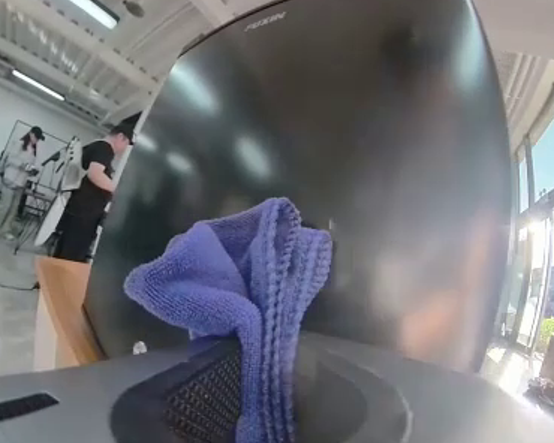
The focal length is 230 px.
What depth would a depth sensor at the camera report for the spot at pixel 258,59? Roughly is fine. 185 millimetres
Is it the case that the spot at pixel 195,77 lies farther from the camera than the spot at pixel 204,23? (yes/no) No
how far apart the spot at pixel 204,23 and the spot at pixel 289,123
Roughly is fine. 2705 millimetres
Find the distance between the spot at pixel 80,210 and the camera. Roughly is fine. 1431 millimetres
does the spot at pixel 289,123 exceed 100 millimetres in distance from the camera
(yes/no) Yes
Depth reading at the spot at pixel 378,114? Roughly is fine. 119 millimetres
